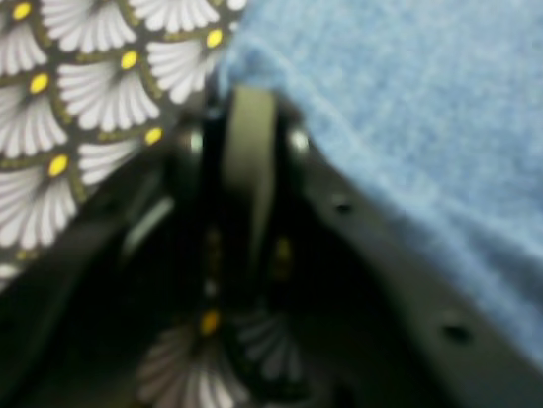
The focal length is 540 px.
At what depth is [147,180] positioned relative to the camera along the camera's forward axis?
0.09 m

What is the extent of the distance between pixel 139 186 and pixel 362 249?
0.123 feet

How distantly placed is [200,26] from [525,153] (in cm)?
11.2

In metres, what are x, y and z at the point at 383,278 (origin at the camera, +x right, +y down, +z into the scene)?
(0.014, 0.010, 0.073)

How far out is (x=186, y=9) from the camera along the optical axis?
0.17 meters

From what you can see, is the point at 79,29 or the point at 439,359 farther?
the point at 79,29

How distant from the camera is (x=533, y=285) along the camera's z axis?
0.533 ft

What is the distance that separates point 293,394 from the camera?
5.65 inches

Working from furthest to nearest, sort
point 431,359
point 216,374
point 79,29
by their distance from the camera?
point 79,29, point 216,374, point 431,359

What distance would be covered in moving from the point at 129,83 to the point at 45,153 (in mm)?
33

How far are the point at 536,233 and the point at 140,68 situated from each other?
0.13 meters

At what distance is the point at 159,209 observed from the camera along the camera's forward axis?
0.289ft

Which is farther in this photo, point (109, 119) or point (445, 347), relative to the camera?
point (109, 119)

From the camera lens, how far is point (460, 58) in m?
0.18

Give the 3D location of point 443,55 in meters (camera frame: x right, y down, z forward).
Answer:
(0.058, -0.051, 0.184)

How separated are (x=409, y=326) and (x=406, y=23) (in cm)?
14.6

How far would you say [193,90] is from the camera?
0.17 meters

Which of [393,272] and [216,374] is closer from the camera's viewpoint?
[393,272]

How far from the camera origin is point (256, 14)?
7.00 inches

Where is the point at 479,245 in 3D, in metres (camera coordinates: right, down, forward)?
(0.060, 0.011, 0.164)

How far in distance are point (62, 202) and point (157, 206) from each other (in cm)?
7.2

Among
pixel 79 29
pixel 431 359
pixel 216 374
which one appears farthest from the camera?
pixel 79 29

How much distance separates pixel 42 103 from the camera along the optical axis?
0.509ft
